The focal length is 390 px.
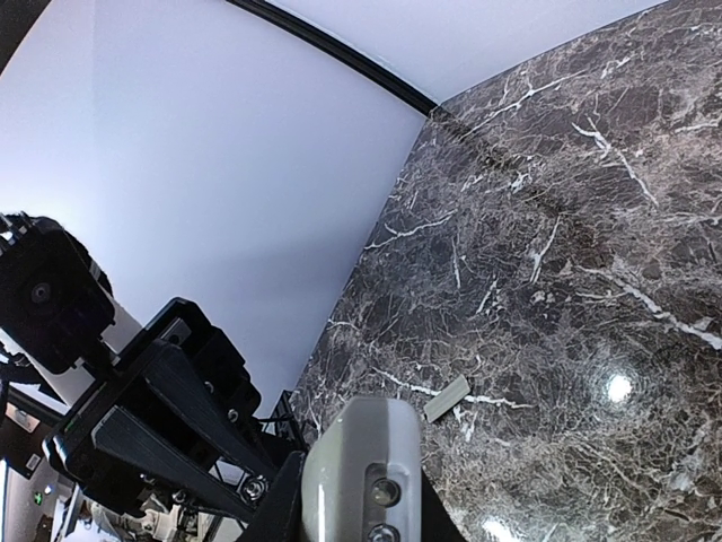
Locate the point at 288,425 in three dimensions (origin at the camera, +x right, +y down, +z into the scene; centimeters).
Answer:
(-11.6, 28.7, 68.1)

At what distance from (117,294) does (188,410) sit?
682mm

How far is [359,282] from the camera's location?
71.7 centimetres

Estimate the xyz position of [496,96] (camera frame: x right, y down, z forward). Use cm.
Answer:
(23.5, -28.1, 54.8)

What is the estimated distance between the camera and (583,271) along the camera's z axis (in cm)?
28.0

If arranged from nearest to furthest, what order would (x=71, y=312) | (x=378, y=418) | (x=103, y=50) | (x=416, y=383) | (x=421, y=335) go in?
(x=378, y=418)
(x=71, y=312)
(x=416, y=383)
(x=421, y=335)
(x=103, y=50)

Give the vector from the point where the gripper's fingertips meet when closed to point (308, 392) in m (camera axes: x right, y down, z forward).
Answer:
(-0.078, 0.172, 0.600)

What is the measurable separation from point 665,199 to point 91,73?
37.50 inches

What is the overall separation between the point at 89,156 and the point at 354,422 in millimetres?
821

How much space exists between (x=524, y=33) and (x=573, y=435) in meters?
0.56

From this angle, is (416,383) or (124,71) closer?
(416,383)

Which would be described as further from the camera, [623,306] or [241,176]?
[241,176]

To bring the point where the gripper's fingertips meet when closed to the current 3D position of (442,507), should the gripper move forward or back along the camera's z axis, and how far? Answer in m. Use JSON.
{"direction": "back", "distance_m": 0.028}

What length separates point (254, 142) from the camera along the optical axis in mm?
738

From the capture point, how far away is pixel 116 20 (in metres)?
0.62

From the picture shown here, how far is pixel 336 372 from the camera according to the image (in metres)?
0.62

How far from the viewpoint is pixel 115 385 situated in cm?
13.4

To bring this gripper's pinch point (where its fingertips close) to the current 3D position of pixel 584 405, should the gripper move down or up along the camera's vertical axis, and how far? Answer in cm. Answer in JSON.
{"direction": "down", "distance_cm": 4.2}

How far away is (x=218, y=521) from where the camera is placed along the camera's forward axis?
0.80 m

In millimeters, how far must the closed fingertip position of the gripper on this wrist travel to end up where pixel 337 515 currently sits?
42

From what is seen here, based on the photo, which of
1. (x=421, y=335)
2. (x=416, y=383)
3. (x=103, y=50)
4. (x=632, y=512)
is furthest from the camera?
(x=103, y=50)

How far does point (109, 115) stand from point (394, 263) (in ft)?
2.10

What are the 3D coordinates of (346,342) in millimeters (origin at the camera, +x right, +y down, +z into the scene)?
(-6, 119, 645)

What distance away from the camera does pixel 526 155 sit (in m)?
0.42

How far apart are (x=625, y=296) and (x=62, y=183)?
900mm

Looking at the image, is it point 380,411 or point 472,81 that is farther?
point 472,81

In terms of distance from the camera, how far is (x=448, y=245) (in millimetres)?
497
